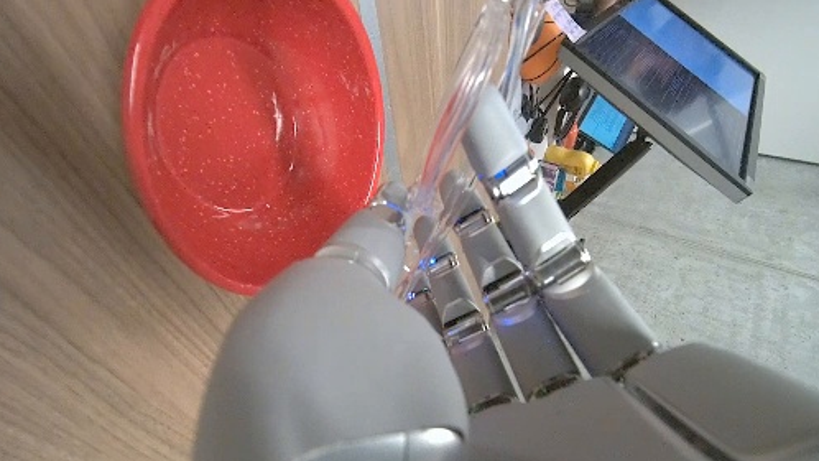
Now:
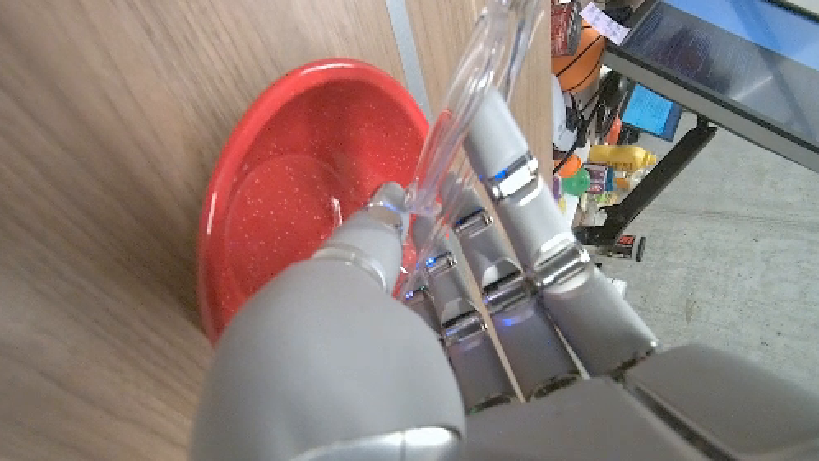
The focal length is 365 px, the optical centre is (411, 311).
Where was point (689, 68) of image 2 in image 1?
[631, 78]
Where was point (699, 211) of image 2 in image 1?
[635, 225]
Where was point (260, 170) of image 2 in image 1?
[200, 45]
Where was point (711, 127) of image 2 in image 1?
[647, 142]
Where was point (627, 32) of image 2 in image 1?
[584, 33]
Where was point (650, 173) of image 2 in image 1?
[591, 177]
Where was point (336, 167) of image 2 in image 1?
[279, 67]
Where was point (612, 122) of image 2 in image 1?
[570, 127]
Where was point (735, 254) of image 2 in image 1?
[658, 267]
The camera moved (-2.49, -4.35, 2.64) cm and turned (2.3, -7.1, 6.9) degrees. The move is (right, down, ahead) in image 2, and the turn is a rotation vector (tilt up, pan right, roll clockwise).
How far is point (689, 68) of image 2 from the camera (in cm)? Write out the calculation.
Same point in image 1: (631, 78)
Lens distortion: small, but non-square pixels can throw off triangulation
Estimated depth: about 56.2 cm
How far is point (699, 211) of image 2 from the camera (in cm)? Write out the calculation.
Same point in image 1: (635, 225)
Lens distortion: small, but non-square pixels can throw off triangulation
Estimated depth: about 146.2 cm
